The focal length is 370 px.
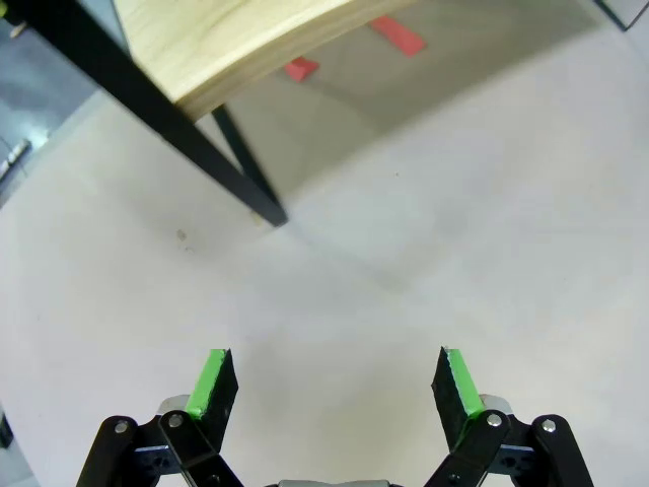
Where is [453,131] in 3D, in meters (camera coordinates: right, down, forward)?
(0.091, -0.086, 0.250)

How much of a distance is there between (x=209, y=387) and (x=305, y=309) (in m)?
0.136

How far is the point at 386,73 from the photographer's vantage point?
0.858 feet

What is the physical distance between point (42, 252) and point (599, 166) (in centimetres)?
49.9

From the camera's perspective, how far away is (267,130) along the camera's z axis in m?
0.266

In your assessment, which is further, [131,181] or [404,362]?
[131,181]

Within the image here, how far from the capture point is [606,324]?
0.715 feet

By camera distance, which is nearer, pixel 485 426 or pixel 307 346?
pixel 485 426

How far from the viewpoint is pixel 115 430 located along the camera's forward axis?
8.1cm

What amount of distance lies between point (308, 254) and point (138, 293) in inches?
5.45

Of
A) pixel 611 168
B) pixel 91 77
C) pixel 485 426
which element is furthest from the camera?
pixel 611 168

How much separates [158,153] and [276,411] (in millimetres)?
220

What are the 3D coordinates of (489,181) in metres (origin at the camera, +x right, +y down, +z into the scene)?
(0.113, -0.049, 0.242)

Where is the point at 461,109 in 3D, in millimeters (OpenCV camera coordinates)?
(99, -105, 251)

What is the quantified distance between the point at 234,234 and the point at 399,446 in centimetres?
18.8

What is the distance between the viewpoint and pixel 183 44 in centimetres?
9.9

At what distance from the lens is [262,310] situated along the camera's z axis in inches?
9.75

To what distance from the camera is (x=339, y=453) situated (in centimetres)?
22.9

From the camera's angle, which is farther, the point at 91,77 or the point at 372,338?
the point at 372,338

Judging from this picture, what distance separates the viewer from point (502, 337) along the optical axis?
0.746 ft

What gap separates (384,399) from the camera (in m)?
0.231

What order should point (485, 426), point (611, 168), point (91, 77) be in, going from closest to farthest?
point (91, 77) < point (485, 426) < point (611, 168)

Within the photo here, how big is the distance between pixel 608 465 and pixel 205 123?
439mm
